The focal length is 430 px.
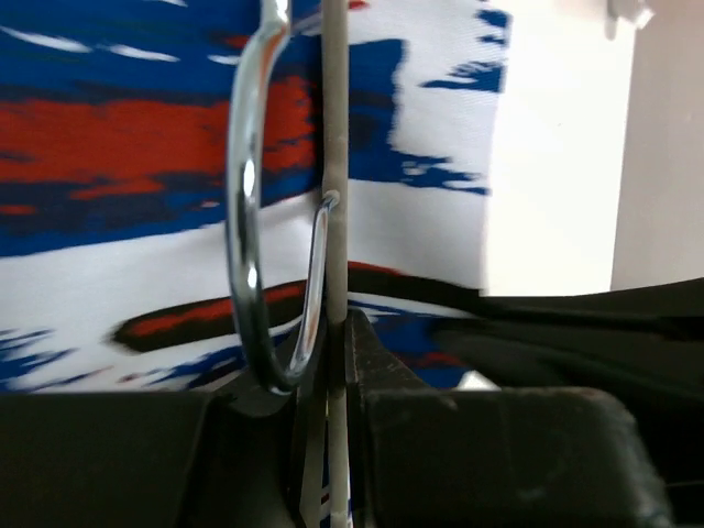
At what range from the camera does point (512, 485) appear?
30 mm

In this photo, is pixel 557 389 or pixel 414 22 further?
pixel 414 22

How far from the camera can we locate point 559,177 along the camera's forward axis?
374 mm

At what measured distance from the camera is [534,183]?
34.3cm

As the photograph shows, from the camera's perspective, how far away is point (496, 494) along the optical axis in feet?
0.096

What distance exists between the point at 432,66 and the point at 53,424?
15.0cm

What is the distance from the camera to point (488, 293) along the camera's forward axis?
32.1 centimetres

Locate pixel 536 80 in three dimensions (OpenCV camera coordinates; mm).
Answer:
(136, -142, 320)

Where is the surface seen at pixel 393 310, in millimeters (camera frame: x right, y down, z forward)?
(14, 15, 159)

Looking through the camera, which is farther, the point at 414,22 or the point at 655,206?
the point at 655,206

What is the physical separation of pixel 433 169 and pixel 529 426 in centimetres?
13.3

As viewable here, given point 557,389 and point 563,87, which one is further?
point 563,87

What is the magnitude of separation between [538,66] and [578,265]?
0.695 ft

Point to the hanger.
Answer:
(336, 165)

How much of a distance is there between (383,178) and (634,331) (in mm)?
93

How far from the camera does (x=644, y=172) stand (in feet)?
1.785

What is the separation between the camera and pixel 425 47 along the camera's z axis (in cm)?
14.6

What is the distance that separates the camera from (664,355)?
4.75 inches
